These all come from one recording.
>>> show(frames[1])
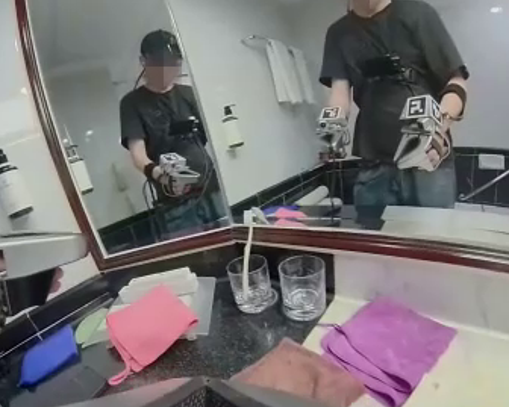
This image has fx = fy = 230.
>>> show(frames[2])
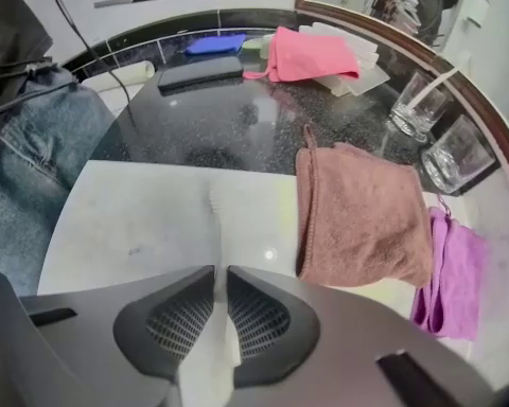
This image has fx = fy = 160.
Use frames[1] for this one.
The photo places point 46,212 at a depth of 42.5 centimeters.
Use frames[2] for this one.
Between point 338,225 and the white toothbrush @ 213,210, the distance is 11.3 centimeters.
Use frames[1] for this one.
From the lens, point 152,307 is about 36.3 centimeters away.
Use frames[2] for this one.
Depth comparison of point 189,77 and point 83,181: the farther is point 189,77.
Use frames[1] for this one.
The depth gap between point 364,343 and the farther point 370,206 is 64.5 centimeters.
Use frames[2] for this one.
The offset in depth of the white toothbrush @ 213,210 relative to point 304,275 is 2.6 centimeters.
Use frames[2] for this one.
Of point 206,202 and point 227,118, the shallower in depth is point 206,202.
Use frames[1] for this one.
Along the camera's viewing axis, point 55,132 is 44.8 centimeters out.
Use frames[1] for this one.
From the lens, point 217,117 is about 91.5 centimeters away.
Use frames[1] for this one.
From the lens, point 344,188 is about 174.1 centimeters away.
